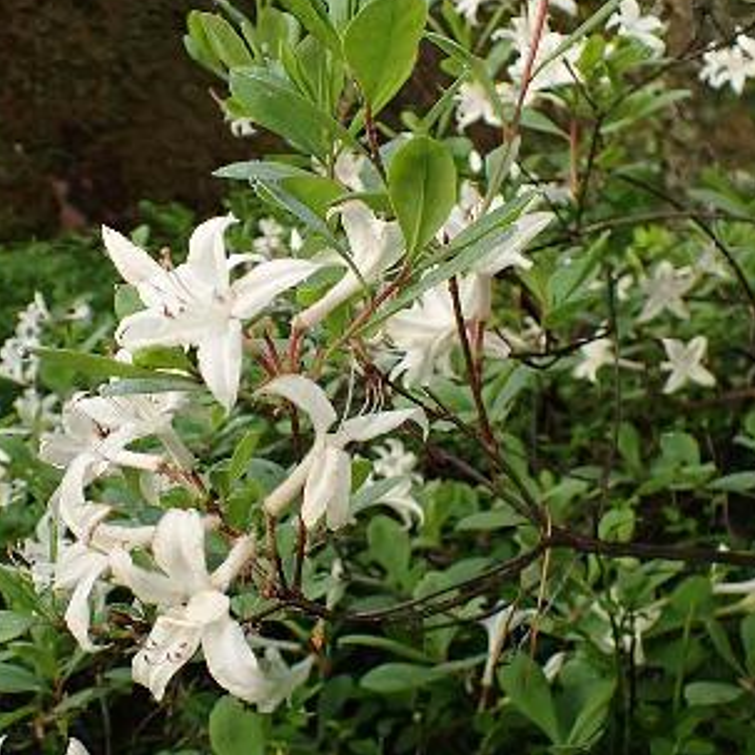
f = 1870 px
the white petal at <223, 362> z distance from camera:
40 centimetres
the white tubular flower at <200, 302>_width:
3 centimetres
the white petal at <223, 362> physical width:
1 centimetre
